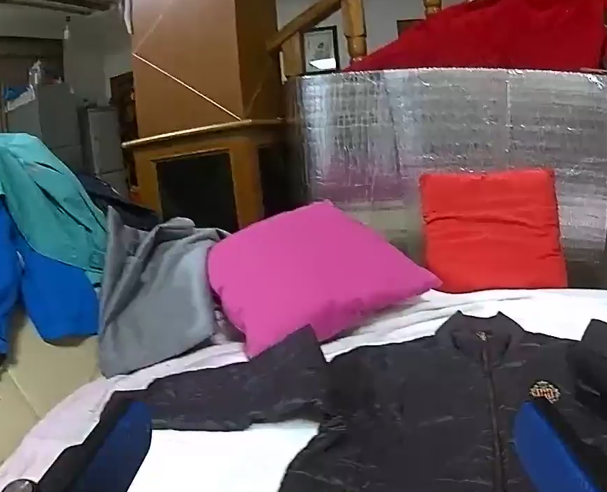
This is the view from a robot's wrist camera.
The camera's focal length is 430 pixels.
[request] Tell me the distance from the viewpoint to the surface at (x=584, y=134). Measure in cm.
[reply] 103.1 centimeters.
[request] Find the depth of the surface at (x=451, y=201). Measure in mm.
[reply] 1166 millimeters.
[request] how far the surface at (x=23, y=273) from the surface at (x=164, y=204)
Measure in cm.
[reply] 67.2 centimeters.
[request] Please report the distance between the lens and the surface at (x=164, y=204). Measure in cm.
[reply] 130.7 centimeters.
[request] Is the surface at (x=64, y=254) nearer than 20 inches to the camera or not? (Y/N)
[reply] N.
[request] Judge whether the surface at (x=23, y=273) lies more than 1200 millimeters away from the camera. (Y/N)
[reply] N.
